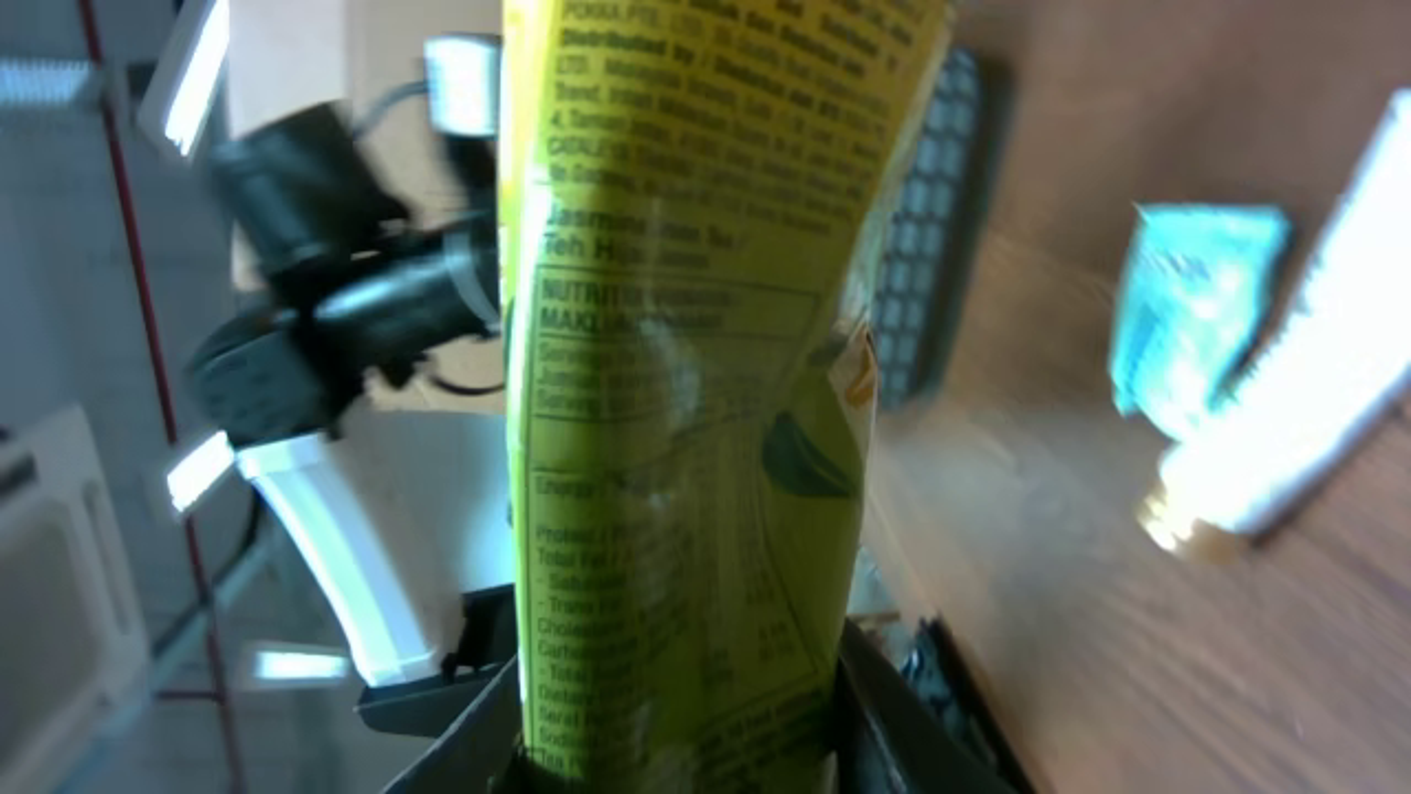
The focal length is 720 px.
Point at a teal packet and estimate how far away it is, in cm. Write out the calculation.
Location: (1202, 256)
Endpoints: (1165, 430), (1216, 208)
Size in pixels = √((1216 − 1165)² + (430 − 208)²) = 228 px
True size ≈ 12.0 cm
Distance = focal length × true size / size in pixels = 720 × 12.0 / 228 = 37.9 cm
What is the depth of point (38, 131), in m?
2.928
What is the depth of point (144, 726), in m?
3.556
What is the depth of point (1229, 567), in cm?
36.7
